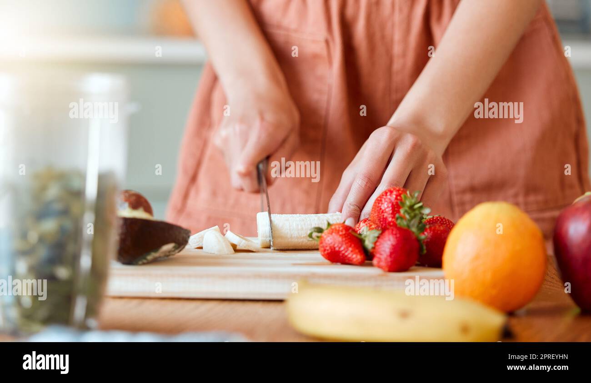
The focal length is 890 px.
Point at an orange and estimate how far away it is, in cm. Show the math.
Pixel: (496, 256)
Edges: (474, 208), (519, 307)
Size in pixels = sqrt((519 - 474)**2 + (307 - 208)**2) = 109 px
Actual size ~ 7.8 cm
Depth = focal length * actual size / size in pixels = 890 * 7.8 / 109 = 63.7 cm
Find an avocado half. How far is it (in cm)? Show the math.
Pixel: (149, 240)
Edges: (118, 243), (189, 235)
Size in pixels = sqrt((189 - 118)**2 + (243 - 235)**2) = 71 px
Actual size ~ 6.3 cm
Depth = focal length * actual size / size in pixels = 890 * 6.3 / 71 = 79.0 cm
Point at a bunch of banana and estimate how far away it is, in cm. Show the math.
Pixel: (389, 315)
Edges: (288, 308), (503, 324)
Size in pixels = sqrt((503 - 288)**2 + (324 - 308)**2) = 216 px
Actual size ~ 14.1 cm
Depth = focal length * actual size / size in pixels = 890 * 14.1 / 216 = 58.1 cm
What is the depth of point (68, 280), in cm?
60.5
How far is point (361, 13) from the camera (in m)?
1.147
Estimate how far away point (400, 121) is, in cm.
100.4
